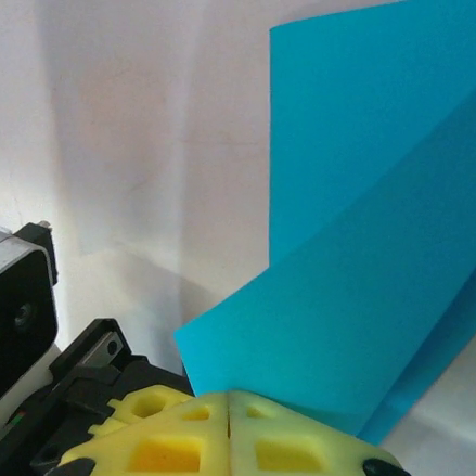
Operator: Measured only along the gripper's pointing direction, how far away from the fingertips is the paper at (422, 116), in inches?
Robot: 0.6 inches.
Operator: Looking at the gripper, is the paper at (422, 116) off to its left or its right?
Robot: Right.
